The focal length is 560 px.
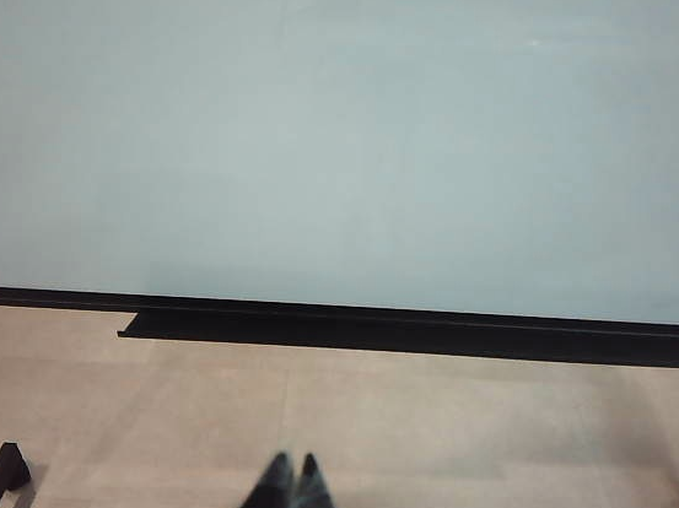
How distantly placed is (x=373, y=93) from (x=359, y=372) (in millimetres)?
350

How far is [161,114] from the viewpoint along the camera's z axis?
0.647m

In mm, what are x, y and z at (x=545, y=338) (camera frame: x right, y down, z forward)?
(289, 118, 780)

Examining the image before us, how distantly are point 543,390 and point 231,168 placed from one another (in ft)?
1.587

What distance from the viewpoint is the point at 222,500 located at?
59.2 centimetres

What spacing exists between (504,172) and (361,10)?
0.254 meters

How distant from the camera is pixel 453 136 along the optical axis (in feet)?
2.137

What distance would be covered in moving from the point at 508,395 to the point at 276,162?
412 mm

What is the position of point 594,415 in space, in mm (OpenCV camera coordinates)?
(314, 199, 685)

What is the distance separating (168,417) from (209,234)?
0.234 metres

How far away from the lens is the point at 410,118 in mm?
640

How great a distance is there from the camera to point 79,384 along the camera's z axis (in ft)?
2.321

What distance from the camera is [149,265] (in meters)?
0.774

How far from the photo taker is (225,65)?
0.612 m

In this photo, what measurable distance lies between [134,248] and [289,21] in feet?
1.209

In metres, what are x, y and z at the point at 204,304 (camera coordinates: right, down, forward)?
(-0.194, 0.073, 0.805)

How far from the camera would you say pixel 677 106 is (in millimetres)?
623

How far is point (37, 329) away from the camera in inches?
30.69
